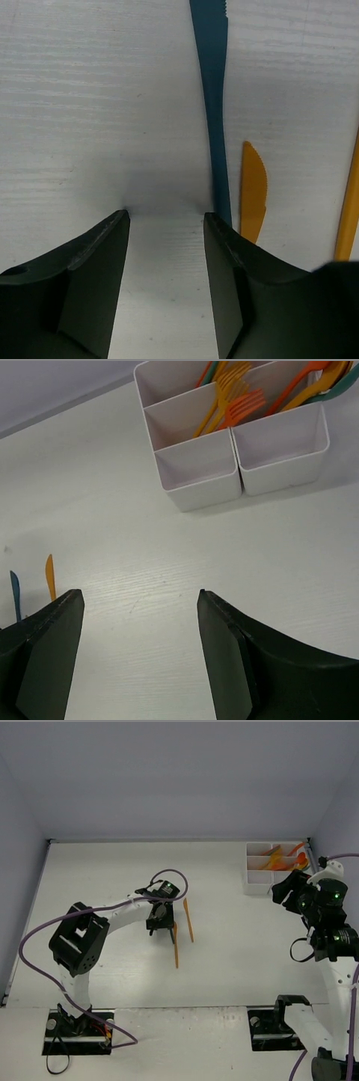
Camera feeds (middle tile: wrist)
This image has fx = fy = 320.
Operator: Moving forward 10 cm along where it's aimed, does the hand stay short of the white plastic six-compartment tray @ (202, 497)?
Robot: yep
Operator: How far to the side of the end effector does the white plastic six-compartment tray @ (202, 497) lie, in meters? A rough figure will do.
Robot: 0.08 to the right
